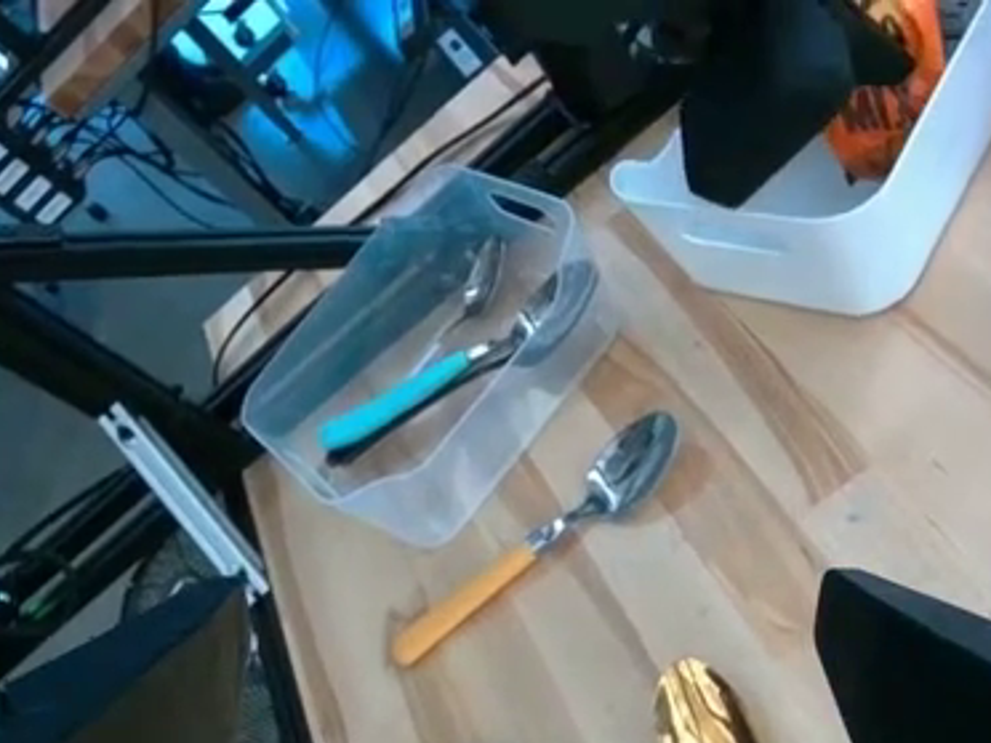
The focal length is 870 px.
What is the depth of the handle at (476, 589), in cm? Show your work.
Physical span ~ 9.4 cm
Endpoints: (396, 658), (528, 546)
Span in the image = sqrt((528 - 396)**2 + (658 - 546)**2) = 173 px
Depth = focal length * physical span / span in the image = 870 * 9.4 / 173 = 47.3 cm
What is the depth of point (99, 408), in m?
0.546
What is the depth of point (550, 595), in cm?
43.5
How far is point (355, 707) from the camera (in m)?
0.472
